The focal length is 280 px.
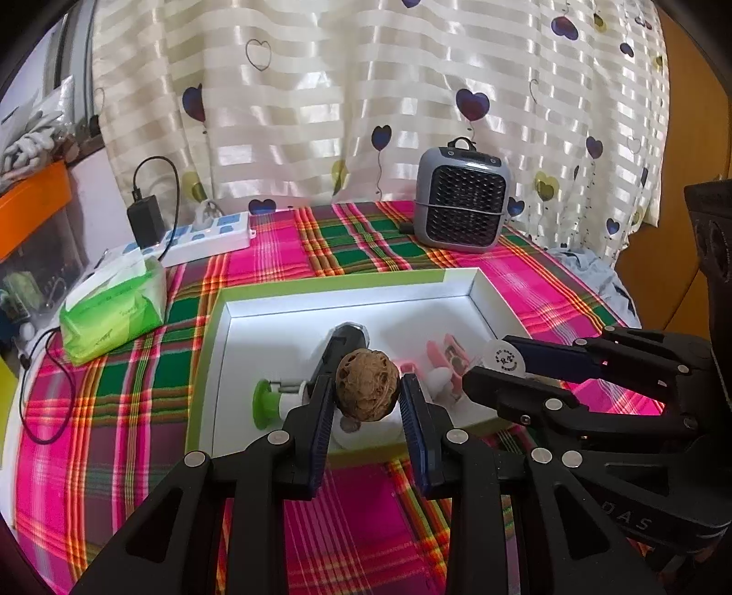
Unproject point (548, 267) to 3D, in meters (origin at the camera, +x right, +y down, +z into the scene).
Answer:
(0.269, -0.064, 0.349)

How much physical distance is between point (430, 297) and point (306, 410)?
19.9 centimetres

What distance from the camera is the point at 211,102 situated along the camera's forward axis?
10.17 inches

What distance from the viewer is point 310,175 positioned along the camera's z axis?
41.1 centimetres

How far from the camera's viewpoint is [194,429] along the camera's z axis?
13.2 cm

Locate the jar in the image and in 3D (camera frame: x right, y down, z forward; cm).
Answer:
[502,359], at (6.7, 2.4, 12.5)

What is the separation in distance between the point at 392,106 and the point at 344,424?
0.430 metres

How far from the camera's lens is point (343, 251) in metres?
0.344

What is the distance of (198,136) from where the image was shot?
0.990ft

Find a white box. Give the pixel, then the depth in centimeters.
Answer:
(494, 311), 23.7 centimeters

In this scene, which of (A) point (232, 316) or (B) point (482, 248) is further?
(B) point (482, 248)

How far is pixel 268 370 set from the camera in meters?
0.202

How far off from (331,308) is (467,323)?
126 millimetres

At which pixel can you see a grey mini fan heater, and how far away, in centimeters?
[462,202], 30.6 centimeters

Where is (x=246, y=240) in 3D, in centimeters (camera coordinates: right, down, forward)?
(-15.7, -9.2, 33.8)

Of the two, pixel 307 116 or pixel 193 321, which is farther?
pixel 307 116

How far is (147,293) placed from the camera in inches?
8.17

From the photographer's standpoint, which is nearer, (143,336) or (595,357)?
(595,357)

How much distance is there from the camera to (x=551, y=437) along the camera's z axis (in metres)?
0.074

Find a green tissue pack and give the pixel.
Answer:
(115, 307)

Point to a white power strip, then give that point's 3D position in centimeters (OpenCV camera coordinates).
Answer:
(206, 238), at (-20.8, -9.4, 31.6)

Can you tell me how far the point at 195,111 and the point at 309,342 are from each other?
0.377 metres

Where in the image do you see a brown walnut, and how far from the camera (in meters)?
[366, 382], 0.108 meters
